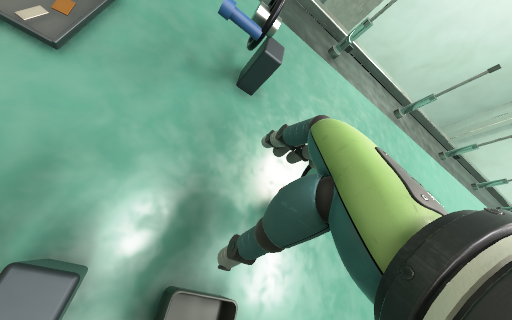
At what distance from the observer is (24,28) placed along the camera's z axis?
10.68 inches

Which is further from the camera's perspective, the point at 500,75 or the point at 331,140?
the point at 500,75

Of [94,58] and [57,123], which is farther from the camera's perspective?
[94,58]

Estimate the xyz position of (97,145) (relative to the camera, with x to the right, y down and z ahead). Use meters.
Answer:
(-0.213, -0.019, 0.284)

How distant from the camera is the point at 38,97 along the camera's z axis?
26.5cm

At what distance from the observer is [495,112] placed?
288.1 cm

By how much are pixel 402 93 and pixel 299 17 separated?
66.2 cm

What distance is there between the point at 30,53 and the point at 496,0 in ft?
11.096

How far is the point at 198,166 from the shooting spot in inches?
13.96

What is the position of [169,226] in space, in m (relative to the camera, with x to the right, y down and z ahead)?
(-0.123, 0.094, 0.299)

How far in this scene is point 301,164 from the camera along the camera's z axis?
1.652 feet

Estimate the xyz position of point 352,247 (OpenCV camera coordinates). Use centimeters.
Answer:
(3.4, 3.1, 7.4)

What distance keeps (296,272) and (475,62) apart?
3.533 metres

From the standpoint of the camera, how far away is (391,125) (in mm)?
927

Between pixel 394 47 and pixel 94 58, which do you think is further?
pixel 394 47

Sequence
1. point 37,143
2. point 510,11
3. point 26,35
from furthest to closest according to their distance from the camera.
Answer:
point 510,11 → point 26,35 → point 37,143

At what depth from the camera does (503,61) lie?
241.7cm

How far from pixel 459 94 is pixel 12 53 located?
4073 mm

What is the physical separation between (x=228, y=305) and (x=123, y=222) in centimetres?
17.9

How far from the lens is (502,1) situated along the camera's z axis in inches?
78.52

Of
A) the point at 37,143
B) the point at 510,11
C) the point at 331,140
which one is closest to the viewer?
the point at 331,140

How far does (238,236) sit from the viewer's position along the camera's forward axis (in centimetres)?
14.6

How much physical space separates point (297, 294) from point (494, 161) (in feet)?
12.272
